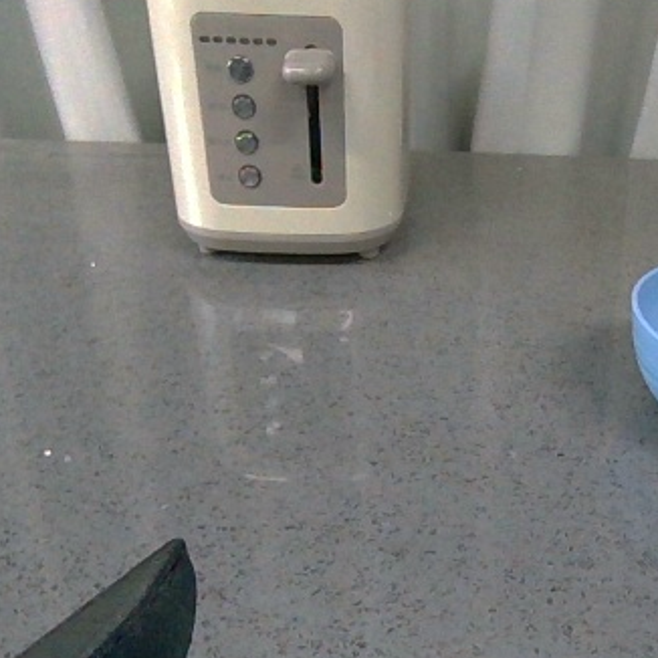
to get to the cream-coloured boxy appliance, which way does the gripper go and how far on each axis left: 10.2 cm / up: 2.7 cm / forward: 41.7 cm
